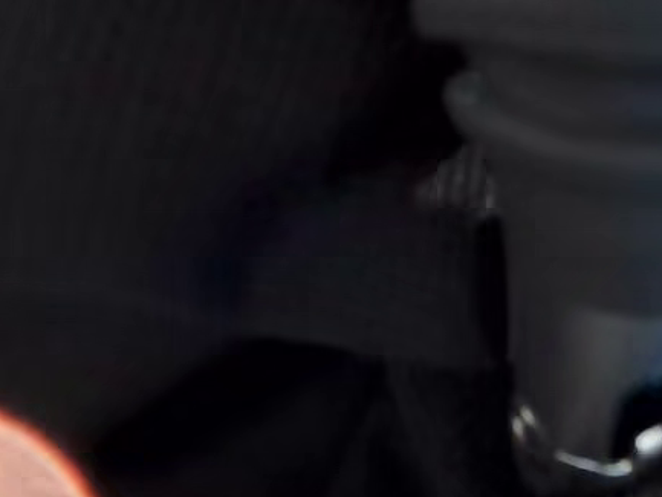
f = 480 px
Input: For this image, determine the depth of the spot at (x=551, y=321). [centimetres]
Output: 7.3 centimeters
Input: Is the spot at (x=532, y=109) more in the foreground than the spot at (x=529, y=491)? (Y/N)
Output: Y
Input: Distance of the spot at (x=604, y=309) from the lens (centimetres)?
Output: 6.8 centimeters
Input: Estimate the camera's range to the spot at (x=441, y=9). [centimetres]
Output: 6.2 centimeters
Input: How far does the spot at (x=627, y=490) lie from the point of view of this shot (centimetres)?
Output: 8.2 centimeters
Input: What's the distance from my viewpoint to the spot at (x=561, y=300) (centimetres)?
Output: 7.0 centimeters
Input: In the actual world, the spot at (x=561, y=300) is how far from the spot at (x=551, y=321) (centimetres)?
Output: 0.4 centimeters
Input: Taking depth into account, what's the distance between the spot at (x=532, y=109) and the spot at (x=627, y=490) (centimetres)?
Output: 7.0 centimeters
